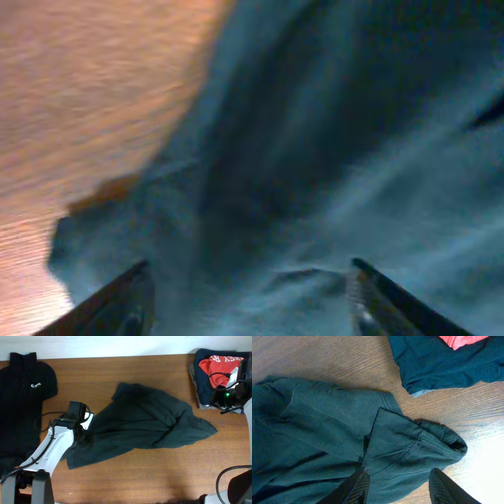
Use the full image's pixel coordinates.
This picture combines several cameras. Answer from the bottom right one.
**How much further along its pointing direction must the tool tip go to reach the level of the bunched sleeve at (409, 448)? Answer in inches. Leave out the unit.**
6.3

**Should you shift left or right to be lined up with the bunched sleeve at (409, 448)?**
right

